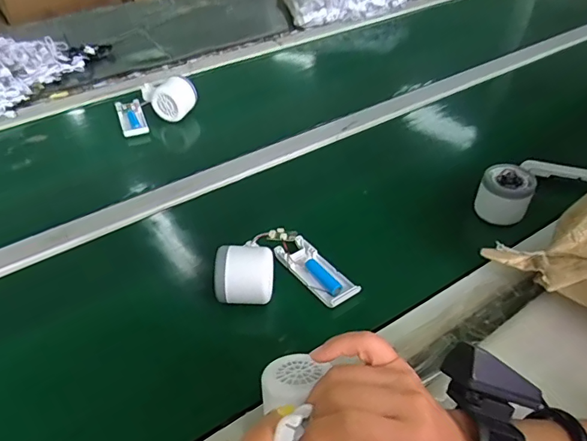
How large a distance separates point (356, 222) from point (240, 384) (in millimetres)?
303

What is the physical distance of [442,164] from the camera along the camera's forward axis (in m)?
0.638

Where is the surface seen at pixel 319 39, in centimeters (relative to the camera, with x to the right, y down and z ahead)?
(5.6, -39.4, 109.4)

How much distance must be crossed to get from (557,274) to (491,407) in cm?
14.2

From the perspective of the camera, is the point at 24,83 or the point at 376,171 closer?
the point at 376,171

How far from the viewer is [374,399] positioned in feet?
0.899

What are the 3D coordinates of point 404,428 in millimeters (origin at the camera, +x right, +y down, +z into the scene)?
(63, 119, 261)

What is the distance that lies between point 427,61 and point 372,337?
54.07 inches

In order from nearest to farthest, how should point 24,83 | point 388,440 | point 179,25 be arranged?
point 388,440, point 24,83, point 179,25

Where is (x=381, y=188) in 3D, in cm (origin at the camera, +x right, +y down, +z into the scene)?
(11.6, -4.0, 63.9)

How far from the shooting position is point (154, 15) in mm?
1136

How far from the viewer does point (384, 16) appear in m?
1.113

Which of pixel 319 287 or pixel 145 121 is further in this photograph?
pixel 145 121

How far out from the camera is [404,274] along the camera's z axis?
0.652 metres

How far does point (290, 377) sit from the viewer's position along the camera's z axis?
0.350 metres

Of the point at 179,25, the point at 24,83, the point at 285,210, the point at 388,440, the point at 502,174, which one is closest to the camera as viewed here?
the point at 388,440

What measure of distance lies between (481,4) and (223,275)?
1201 mm

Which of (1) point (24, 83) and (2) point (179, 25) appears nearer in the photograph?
(1) point (24, 83)

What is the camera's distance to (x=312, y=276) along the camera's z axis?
0.511m

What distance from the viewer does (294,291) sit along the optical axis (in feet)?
1.660

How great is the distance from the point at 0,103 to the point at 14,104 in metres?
0.021

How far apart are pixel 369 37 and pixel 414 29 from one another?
36.9 centimetres

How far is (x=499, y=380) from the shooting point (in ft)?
1.065
